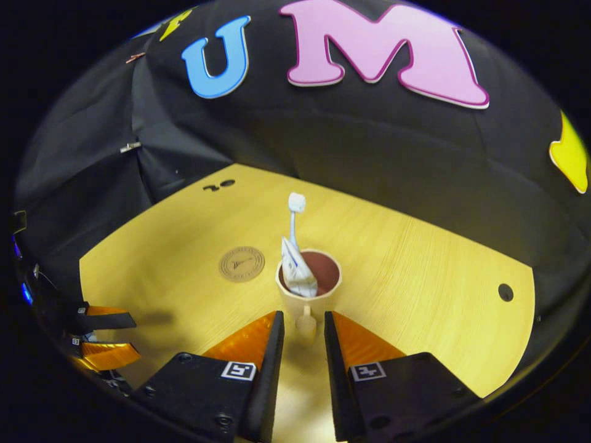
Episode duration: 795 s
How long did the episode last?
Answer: 795 seconds
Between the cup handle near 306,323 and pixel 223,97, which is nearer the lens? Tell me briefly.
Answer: The cup handle near 306,323 is in front.
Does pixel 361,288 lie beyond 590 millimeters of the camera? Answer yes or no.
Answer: No.
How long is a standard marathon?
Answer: A standard marathon is about 42.2 km long.
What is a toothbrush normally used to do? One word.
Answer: Brushing
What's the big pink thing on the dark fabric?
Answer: It's a decorative letter M.
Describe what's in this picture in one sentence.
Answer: A gripper with black and orange fingers faces a cup holding a white toothbrush-like item on a light wood-grain table, with dark fabric and colorful letters behind it.
